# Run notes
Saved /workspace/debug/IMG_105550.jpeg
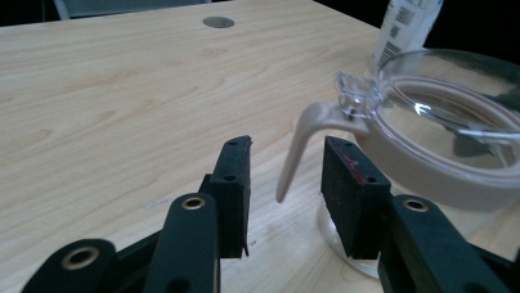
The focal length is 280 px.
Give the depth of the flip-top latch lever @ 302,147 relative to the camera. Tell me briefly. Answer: Maybe 14.2 centimetres.
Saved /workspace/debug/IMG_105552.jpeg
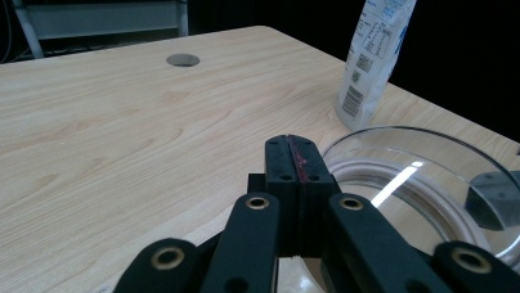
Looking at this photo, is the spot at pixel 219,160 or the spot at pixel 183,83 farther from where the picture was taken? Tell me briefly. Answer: The spot at pixel 183,83 is the more distant one.
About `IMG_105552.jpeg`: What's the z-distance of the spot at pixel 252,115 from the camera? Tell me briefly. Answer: Its depth is about 33.3 centimetres.
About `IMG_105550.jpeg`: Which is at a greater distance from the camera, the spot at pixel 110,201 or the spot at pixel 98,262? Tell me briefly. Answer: My answer is the spot at pixel 110,201.
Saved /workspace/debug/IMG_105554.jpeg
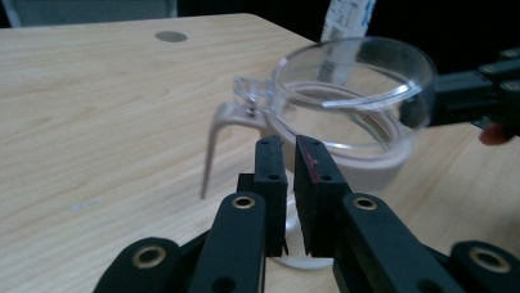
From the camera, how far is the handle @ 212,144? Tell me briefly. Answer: That's 15.9 centimetres.
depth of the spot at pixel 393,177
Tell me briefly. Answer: The depth is 13.2 centimetres.
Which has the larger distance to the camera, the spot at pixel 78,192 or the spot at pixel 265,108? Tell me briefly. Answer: The spot at pixel 78,192 is the farther one.
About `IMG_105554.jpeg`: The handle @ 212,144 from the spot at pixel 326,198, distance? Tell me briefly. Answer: Roughly 9.8 centimetres in a straight line.
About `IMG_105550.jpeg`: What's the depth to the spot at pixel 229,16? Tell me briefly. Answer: I'd estimate 45.9 centimetres.
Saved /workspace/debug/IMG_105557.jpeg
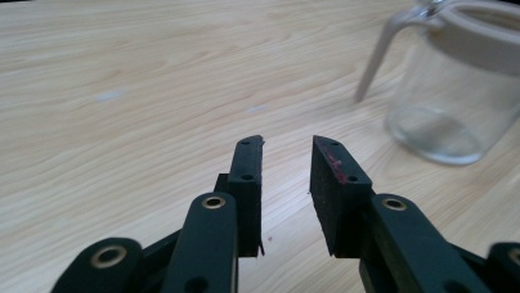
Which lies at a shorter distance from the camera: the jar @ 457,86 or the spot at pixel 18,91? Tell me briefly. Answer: Going with the jar @ 457,86.
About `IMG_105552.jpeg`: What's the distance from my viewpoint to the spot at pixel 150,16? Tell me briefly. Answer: Its depth is about 150.9 centimetres.
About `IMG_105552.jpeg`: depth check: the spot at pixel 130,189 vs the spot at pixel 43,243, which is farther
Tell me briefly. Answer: The spot at pixel 130,189 is further away.
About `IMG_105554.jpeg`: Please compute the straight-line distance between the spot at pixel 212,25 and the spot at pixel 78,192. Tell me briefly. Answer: Approximately 42.6 centimetres.
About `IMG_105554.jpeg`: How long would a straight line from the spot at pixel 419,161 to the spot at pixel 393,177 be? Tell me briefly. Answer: That's roughly 19.4 centimetres.
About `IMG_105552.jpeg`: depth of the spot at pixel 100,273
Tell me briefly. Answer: The spot at pixel 100,273 sits about 17.7 centimetres away.
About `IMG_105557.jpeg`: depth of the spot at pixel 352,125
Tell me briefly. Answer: The spot at pixel 352,125 sits about 23.4 centimetres away.
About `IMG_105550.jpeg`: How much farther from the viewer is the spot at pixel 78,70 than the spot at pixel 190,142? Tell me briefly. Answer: That's about 6.1 centimetres.
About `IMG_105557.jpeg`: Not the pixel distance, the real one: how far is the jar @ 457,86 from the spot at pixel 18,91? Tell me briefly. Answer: approx 33.3 centimetres
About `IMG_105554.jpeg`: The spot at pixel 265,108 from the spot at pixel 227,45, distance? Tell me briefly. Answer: About 35.7 centimetres.
